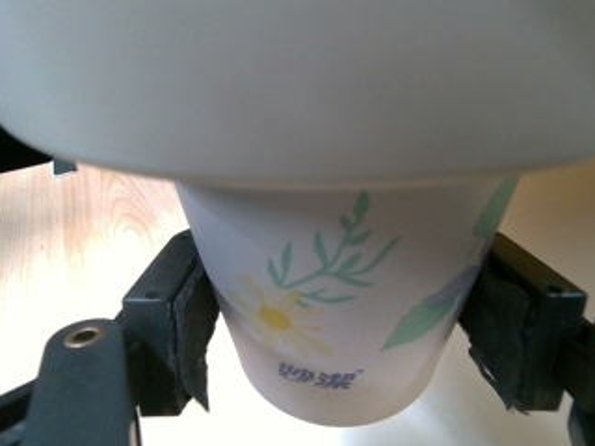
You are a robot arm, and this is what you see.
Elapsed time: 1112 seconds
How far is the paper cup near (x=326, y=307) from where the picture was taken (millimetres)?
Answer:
63 mm
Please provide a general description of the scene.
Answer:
A pale cup decorated with flowers and green leaves is positioned between the two black jaws of a gripper. A large, smooth, light-coloured surface fills the upper part of the view. Behind the cup, a light wood-grained surface and a very bright area are visible.
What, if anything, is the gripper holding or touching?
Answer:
The gripper is holding a pale cup with a floral design.
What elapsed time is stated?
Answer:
1112 seconds
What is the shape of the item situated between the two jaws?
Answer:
It is round and tapered, becoming narrower towards the bottom of the view.
